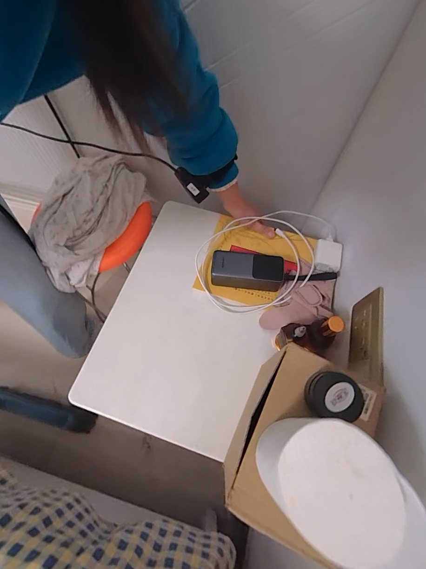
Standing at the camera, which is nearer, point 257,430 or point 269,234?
point 257,430

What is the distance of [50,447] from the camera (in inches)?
34.08

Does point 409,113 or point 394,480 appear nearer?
point 394,480

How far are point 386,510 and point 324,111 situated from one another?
0.605 metres

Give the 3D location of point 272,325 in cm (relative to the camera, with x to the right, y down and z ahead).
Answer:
(11.0, 7.6, 48.1)

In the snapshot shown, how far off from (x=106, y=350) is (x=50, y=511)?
26.1cm

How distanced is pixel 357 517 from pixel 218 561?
0.404 metres

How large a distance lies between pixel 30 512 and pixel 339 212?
747mm

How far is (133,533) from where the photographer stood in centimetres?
41.9

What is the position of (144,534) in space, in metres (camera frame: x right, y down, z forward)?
(-0.110, 0.403, 0.423)

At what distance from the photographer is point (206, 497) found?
2.401ft

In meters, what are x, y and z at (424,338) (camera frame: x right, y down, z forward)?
(0.236, 0.060, 0.293)

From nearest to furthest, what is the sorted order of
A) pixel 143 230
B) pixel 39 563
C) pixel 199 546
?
pixel 39 563 < pixel 199 546 < pixel 143 230

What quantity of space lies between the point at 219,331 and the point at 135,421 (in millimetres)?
204

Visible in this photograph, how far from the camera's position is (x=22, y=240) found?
0.495m

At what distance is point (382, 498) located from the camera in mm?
157

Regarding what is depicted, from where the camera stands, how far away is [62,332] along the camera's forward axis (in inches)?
26.68

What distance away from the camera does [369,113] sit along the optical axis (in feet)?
1.368

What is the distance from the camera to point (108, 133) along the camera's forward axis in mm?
633

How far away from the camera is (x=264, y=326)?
48.7 centimetres

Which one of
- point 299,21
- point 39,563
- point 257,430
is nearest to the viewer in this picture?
point 257,430

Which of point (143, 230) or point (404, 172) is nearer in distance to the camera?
point (404, 172)

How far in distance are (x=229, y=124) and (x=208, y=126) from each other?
3.5 cm
